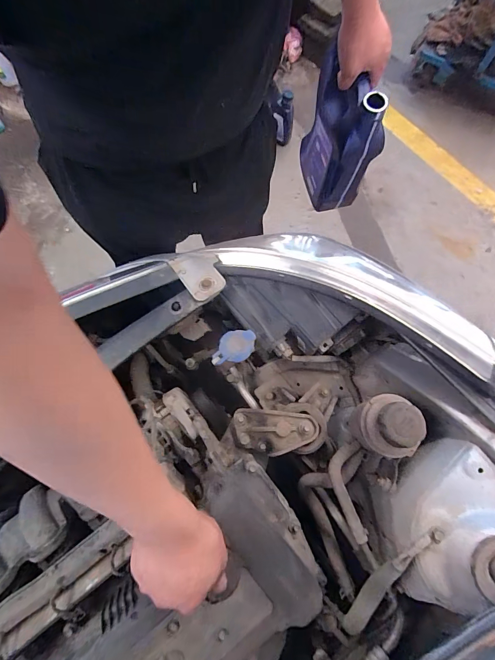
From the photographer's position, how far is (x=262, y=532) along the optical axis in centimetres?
45.5

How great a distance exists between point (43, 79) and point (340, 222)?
50.39 inches

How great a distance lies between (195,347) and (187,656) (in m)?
0.491

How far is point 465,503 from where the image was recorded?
426mm

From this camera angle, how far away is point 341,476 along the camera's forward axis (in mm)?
515

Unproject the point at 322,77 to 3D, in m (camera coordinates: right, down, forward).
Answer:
(0.148, -0.498, 0.657)

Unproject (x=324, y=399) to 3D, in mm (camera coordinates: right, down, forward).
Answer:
(146, 133, 634)

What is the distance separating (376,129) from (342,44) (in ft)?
0.489

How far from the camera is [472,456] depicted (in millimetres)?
443

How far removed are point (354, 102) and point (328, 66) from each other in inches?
4.04

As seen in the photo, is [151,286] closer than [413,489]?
No

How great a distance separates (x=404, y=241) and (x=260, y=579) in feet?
4.631

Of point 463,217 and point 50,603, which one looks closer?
point 50,603

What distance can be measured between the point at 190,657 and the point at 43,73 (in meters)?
0.706

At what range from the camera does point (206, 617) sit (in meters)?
0.438

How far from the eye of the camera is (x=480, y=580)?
1.249 ft

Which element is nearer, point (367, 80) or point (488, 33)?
point (367, 80)

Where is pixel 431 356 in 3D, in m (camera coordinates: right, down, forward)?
(0.263, 0.038, 0.477)

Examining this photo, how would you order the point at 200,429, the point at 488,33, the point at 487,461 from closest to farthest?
the point at 487,461
the point at 200,429
the point at 488,33

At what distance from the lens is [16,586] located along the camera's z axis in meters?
0.476

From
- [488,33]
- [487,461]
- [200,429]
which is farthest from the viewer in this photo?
[488,33]

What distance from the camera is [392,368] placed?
0.566 meters

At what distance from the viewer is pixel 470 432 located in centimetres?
45.7
